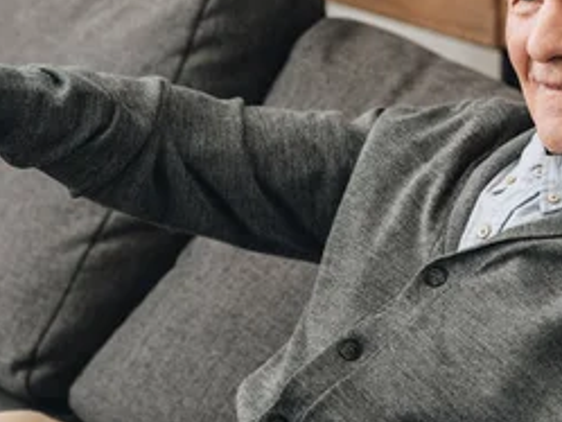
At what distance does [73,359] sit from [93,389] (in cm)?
9

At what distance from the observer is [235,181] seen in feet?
7.18

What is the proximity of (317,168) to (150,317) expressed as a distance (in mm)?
386

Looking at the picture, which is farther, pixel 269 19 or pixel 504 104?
pixel 269 19

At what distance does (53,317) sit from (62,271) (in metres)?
0.05

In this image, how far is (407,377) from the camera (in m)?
1.97

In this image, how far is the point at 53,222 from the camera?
2.61 m

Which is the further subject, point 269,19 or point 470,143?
point 269,19

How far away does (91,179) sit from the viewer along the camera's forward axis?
2.15 meters

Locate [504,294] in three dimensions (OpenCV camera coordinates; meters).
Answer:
(0.19, 0.07, 1.95)

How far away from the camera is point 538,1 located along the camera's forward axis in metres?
2.01

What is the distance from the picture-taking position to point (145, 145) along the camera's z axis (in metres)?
2.16

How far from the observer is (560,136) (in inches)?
78.7

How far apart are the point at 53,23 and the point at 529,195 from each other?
89 cm

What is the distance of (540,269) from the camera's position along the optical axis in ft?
6.41

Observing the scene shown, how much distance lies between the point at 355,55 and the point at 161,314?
0.35 meters

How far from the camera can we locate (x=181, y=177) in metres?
2.19

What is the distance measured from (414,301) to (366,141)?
0.77 ft

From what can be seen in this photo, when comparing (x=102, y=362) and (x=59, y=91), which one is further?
(x=102, y=362)

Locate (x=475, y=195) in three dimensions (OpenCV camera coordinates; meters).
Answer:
(0.17, -0.01, 2.09)

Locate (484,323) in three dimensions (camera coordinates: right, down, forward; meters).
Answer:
(0.17, 0.09, 1.95)
